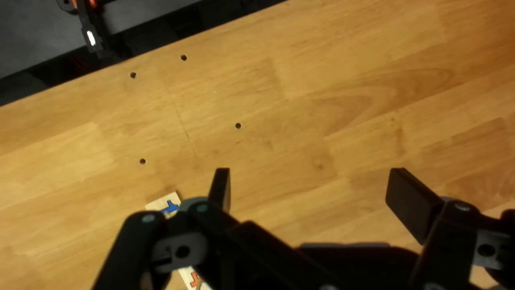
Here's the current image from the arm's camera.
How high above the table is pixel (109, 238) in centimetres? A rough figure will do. 0 centimeters.
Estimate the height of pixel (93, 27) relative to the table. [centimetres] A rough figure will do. 3 centimeters.
